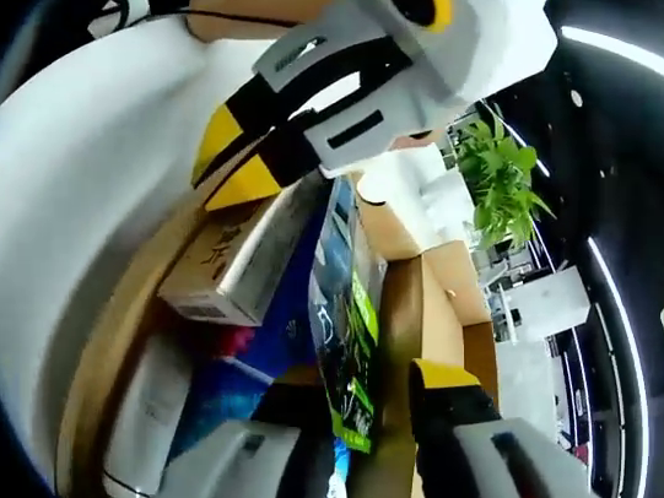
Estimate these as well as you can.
point (x=150, y=187) camera distance: 5.6in.
point (x=544, y=415) observed depth: 21.7in.
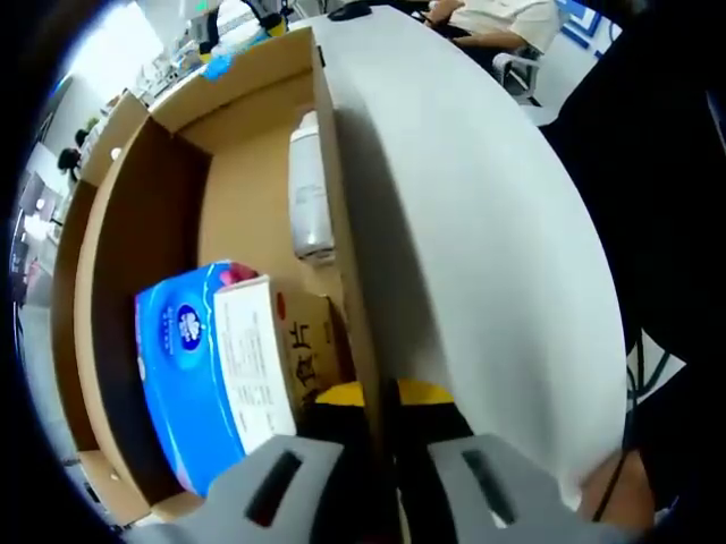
point (x=475, y=180) camera distance: 6.2in.
point (x=405, y=393) observed depth: 3.7in.
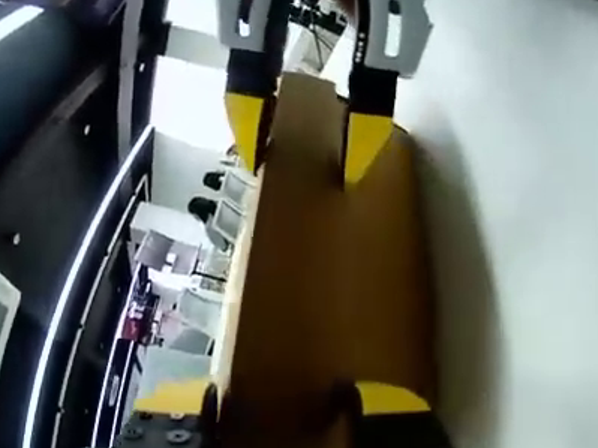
point (x=337, y=289) camera distance: 5.9in.
point (x=511, y=267) observed depth: 4.9in.
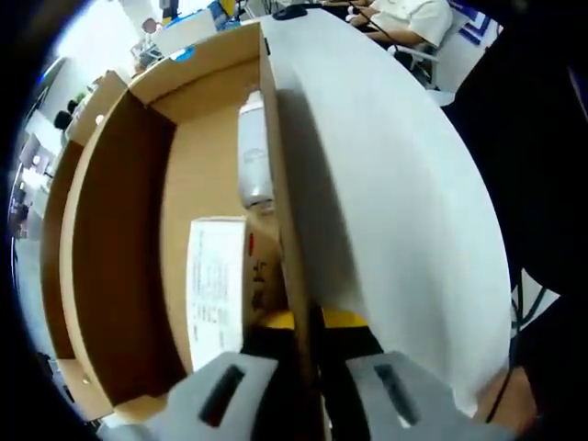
point (x=398, y=305) camera distance: 4.9in.
point (x=162, y=228) observed depth: 5.7in.
